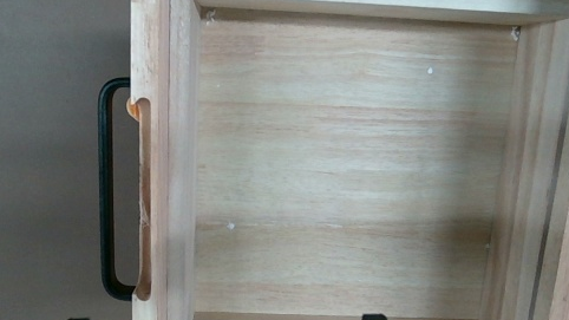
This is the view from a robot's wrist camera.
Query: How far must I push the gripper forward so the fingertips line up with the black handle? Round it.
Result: 17cm
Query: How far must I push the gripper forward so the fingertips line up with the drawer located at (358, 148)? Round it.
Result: 23cm
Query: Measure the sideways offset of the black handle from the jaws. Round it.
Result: left by 9cm
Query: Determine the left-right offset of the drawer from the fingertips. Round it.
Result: right by 10cm
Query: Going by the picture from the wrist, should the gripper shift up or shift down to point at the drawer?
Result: up
